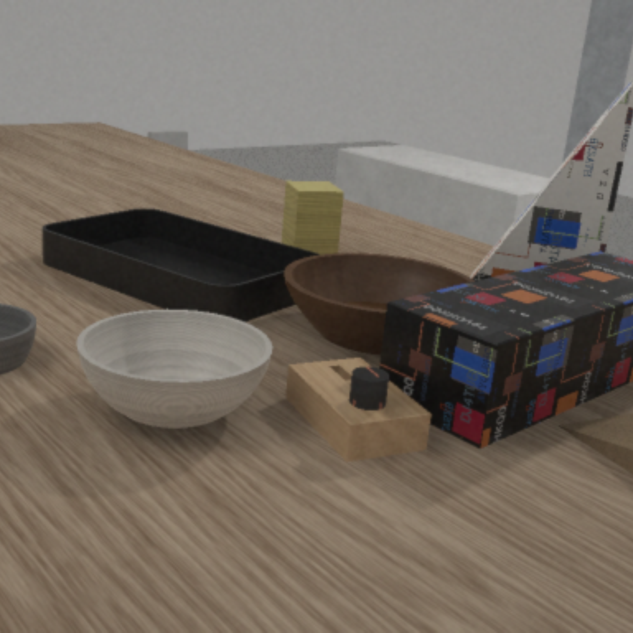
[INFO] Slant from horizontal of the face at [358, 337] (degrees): 51 deg
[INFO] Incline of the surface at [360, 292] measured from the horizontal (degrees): 48 deg
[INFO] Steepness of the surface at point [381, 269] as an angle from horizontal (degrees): 63 deg
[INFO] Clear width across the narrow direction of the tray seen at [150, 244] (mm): 113 millimetres
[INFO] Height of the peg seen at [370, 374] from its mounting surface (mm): 15 millimetres
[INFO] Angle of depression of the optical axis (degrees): 19 deg
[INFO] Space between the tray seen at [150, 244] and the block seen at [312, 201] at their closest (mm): 48 millimetres
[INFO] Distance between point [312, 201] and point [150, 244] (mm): 138 millimetres
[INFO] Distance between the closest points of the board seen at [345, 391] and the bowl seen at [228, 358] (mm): 17 millimetres
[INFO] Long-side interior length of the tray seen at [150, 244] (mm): 189 millimetres
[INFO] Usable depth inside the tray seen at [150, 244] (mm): 25 millimetres
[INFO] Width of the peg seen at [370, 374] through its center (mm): 18 millimetres
